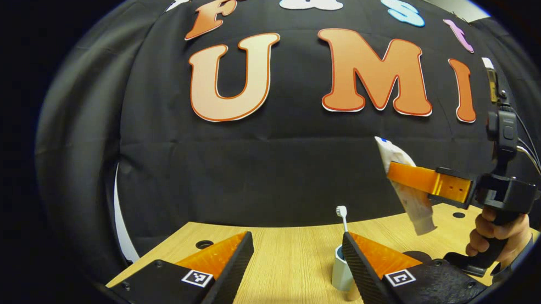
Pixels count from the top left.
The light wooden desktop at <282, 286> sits 26.3 centimetres from the camera.
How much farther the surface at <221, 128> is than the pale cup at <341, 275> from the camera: 30.6 centimetres.
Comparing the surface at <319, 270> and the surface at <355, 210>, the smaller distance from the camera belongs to the surface at <319, 270>.
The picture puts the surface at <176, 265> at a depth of 7.0 centimetres.
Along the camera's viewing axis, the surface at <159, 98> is 54.8 centimetres out.
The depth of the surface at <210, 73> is 51.2 centimetres.
